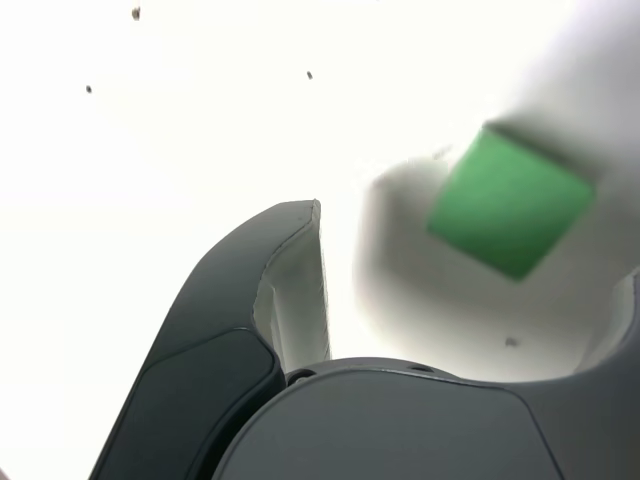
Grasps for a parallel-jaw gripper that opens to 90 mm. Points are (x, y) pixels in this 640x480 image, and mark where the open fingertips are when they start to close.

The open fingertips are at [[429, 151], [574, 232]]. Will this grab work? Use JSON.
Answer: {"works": true}

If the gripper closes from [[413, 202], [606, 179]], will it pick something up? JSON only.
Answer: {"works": true}

